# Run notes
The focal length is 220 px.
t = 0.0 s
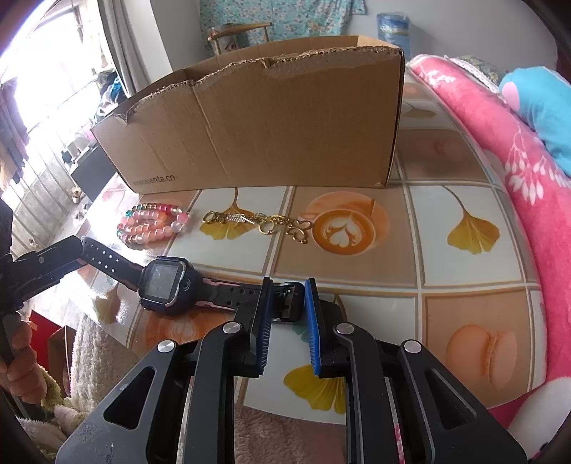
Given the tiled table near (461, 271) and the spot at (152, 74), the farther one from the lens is the spot at (152, 74).
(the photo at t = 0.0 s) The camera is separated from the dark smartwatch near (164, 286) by 110 millimeters.
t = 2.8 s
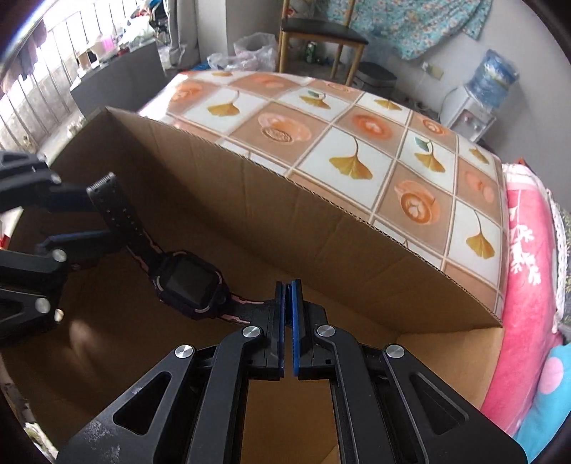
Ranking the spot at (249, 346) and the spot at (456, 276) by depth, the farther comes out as the spot at (456, 276).
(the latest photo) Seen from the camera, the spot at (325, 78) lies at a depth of 1131 millimeters.
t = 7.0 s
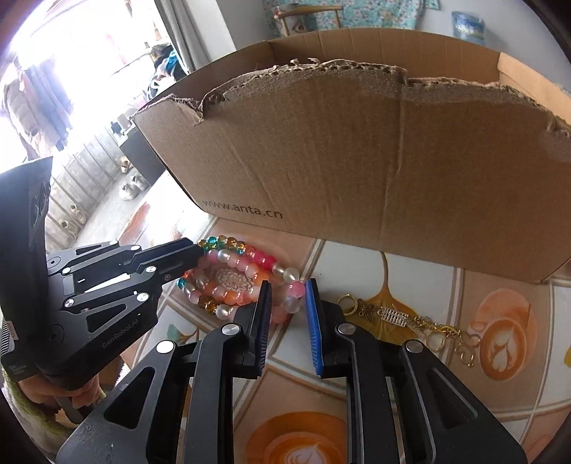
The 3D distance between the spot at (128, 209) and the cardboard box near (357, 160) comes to 1733 millimeters.
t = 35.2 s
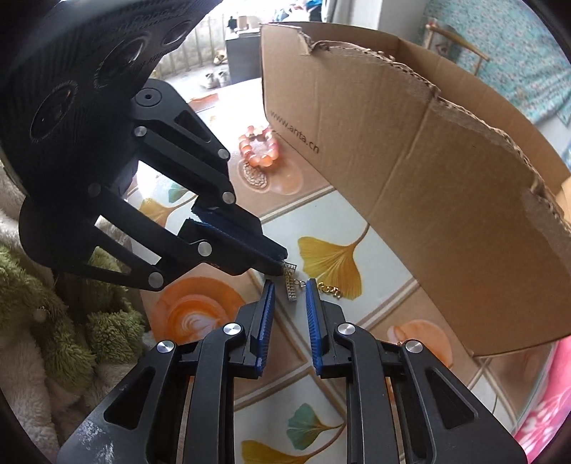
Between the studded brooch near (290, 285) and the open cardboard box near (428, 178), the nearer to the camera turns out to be the open cardboard box.
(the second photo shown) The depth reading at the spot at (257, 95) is 278 millimeters.
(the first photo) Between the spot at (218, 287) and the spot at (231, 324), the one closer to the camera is the spot at (231, 324).
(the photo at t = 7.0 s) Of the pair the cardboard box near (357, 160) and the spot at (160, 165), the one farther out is the spot at (160, 165).
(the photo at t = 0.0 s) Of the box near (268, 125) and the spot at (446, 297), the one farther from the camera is the box near (268, 125).
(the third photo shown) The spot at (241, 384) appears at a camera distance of 120 millimeters.
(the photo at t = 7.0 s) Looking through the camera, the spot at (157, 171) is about 1212 millimeters away.
